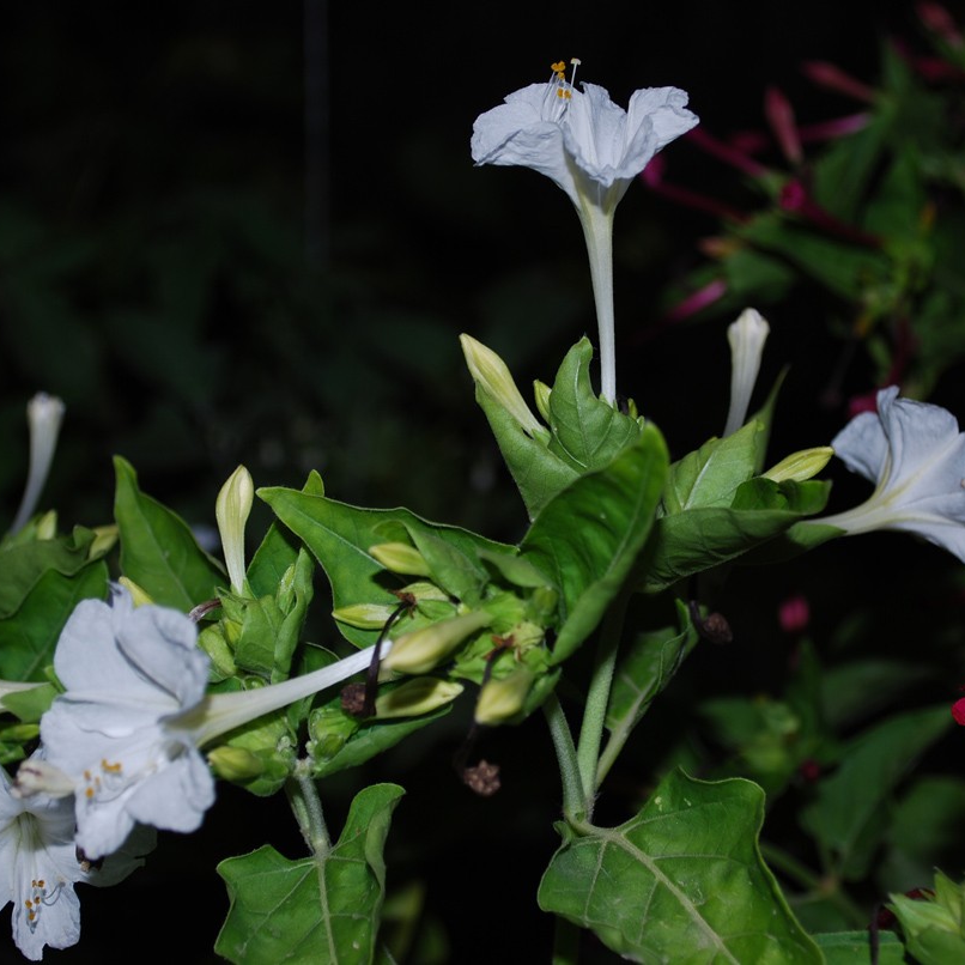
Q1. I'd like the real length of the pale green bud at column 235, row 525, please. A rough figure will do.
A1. about 0.02m

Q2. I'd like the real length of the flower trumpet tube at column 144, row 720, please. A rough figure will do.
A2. about 0.05m

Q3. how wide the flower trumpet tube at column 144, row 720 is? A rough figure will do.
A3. about 0.03m

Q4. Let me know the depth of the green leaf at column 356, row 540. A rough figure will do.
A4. about 0.19m

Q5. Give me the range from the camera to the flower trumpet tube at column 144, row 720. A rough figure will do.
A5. about 0.17m

